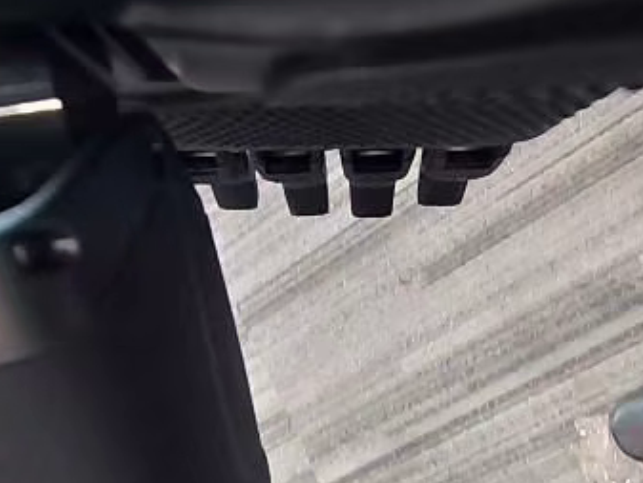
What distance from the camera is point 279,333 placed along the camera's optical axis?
0.696 metres

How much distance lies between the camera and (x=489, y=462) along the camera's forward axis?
58.1 centimetres

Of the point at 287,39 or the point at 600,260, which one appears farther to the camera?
the point at 600,260

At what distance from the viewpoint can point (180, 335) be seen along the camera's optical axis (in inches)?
2.14

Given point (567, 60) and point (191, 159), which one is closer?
point (567, 60)

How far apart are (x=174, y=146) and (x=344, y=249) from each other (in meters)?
0.609

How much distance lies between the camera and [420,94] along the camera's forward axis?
0.198 feet

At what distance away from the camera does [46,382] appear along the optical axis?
0.042 meters

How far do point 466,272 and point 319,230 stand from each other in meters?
0.182

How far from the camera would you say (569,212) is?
581 mm

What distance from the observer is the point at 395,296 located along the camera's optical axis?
64.2 cm

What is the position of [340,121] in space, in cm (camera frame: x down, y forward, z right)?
(-1.5, 7.2, 0.2)

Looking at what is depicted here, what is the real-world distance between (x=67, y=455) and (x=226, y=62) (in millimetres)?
36

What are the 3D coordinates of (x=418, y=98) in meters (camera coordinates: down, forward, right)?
(-0.015, 0.062, 0.010)

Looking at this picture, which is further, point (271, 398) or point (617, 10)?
point (271, 398)

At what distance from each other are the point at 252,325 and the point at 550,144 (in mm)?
395

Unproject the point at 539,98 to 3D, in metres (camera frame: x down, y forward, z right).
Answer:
(-0.016, 0.066, 0.024)

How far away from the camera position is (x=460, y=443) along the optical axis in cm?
59.4

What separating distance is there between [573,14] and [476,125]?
28 mm

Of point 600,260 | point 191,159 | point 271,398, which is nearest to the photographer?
point 191,159

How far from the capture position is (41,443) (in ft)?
0.137

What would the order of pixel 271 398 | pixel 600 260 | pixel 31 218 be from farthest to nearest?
pixel 271 398, pixel 600 260, pixel 31 218

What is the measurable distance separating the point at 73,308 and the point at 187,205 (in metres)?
0.025
